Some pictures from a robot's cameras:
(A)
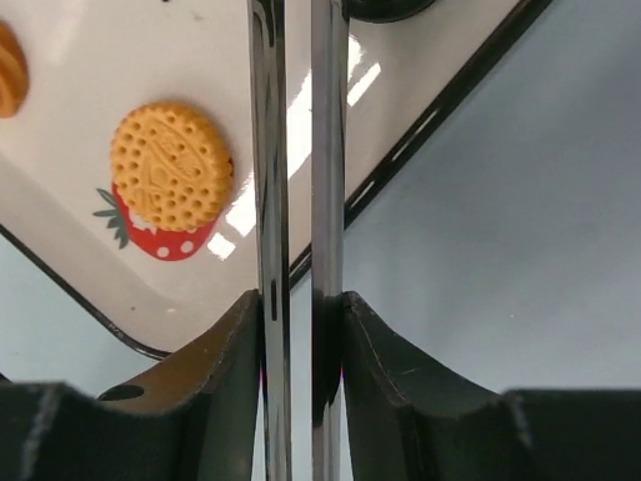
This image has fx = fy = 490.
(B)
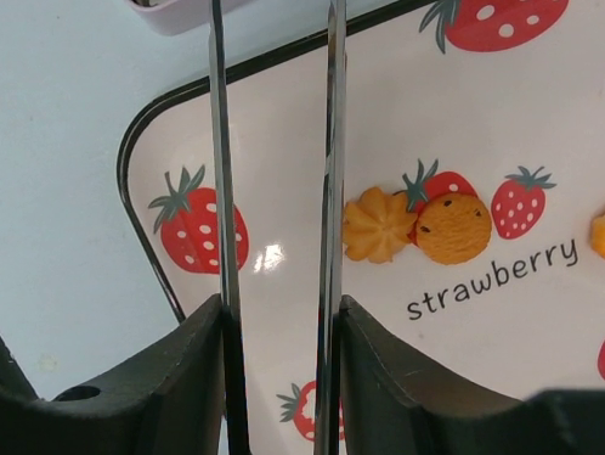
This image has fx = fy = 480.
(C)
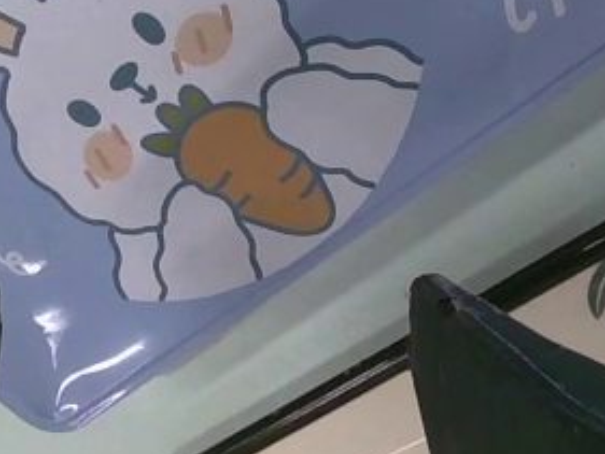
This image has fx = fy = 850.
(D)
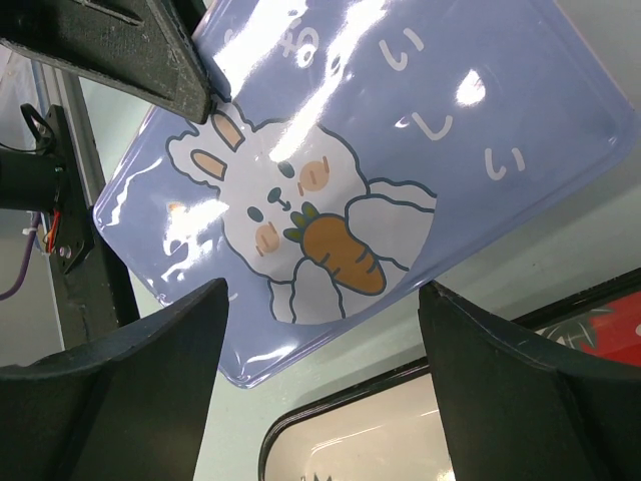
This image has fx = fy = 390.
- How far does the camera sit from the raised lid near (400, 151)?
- Looks like 12.7 cm.
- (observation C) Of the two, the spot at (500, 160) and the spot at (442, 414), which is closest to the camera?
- Looks like the spot at (442, 414).
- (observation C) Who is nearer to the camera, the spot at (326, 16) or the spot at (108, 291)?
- The nearer one is the spot at (326, 16).
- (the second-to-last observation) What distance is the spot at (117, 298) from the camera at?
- Roughly 19.1 cm.
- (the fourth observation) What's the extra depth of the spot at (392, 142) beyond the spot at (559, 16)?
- Around 2.6 cm deeper.
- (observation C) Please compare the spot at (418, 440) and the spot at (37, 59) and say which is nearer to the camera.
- The spot at (37, 59) is nearer the lens.
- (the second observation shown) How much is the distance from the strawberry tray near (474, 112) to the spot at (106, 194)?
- ~20.5 cm
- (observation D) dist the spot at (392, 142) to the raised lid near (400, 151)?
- Looks like 0.4 cm.
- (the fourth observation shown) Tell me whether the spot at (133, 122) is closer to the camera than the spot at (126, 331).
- Nope
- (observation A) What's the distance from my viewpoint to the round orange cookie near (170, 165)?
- It's about 17.7 cm away.
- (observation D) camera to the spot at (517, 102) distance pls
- Depth: 10.9 cm.
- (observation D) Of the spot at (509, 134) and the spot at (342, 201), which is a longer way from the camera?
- The farther one is the spot at (342, 201).
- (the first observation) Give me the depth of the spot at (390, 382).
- About 7.9 cm from the camera.
